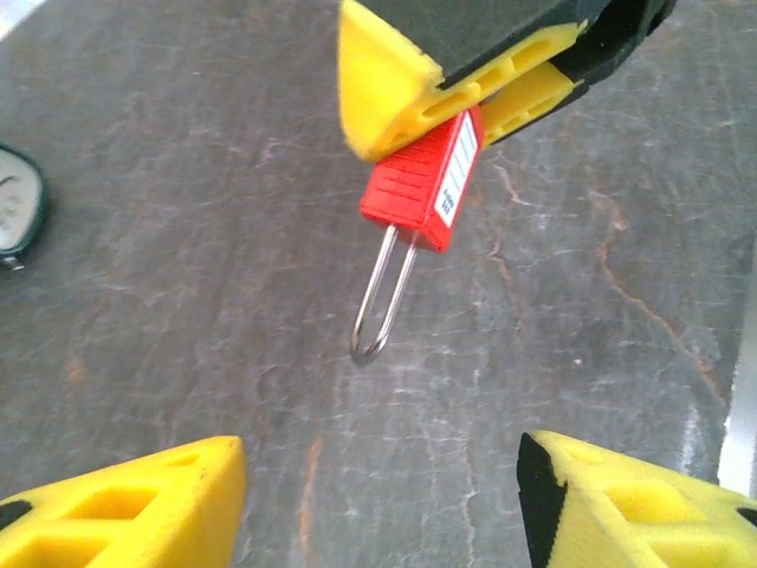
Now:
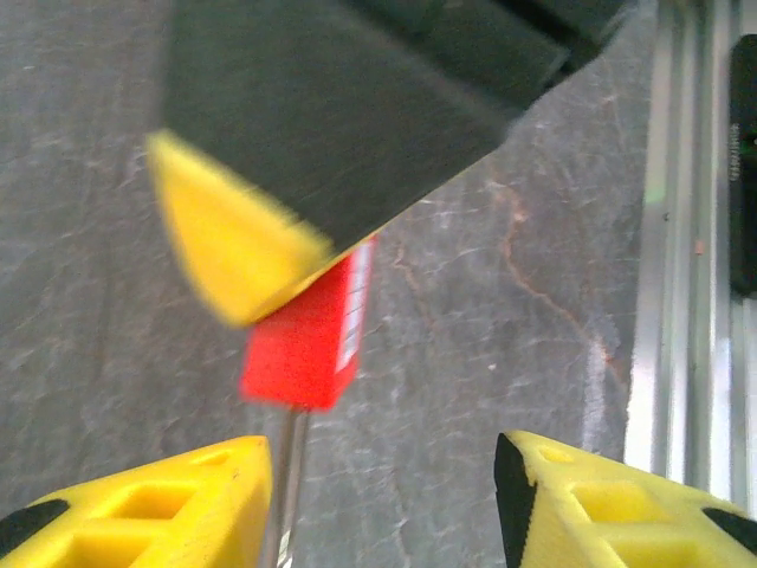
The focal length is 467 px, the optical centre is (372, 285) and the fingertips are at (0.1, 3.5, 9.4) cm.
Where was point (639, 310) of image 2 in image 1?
[745, 327]
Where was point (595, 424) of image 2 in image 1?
[686, 433]
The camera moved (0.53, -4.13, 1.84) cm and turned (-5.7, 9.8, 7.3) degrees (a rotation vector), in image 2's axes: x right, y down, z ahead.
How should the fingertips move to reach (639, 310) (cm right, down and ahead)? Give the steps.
In image 1: (745, 327)
Lens distortion: small
With the camera's turn undone = (745, 327) rotated by (5.7, -9.8, -7.3) degrees = (628, 241)
Shift in y = 241 - 310 = -69 px
Pixels from centre = 241 - 285 = -44 px
Depth = (focal length * move down - pixels from centre * move ahead) / shift = (467 * (-4.13) - (-44) * 1.84) / (-69) = (-1928.71 - (-80.96)) / (-69) = -1847.75 / (-69) = 26.8 cm
Right of the camera ≈ 15.5 cm
Down from the camera ≈ 1.5 cm
From the fingertips = (right, down, depth) - fingertips = (15.5, 1.5, 26.8) - (0.1, 3.5, 9.4) = (15.4, -2.0, 17.4) cm
Between the fingers? no
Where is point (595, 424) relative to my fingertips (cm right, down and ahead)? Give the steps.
In image 1: (686, 433)
Lens distortion: small
With the camera's turn undone = (686, 433) rotated by (5.7, -9.8, -7.3) degrees = (587, 341)
Shift in y = 341 - 424 = -83 px
Pixels from centre = 341 - 285 = 56 px
Depth = (focal length * move down - pixels from centre * move ahead) / shift = (467 * (-4.13) - 56 * 1.84) / (-83) = (-1928.71 - 103.04) / (-83) = -2031.75 / (-83) = 24.5 cm
Right of the camera = (x - centre x) * depth / focal length = (595 - 372) * 24.5 / 467 = 11.7 cm
Down from the camera = (y - centre y) * depth / focal length = (424 - 285) * 24.5 / 467 = 7.3 cm
From the fingertips = (right, down, depth) - fingertips = (11.7, 7.3, 24.5) - (0.1, 3.5, 9.4) = (11.6, 3.8, 15.1) cm
Between the fingers? no
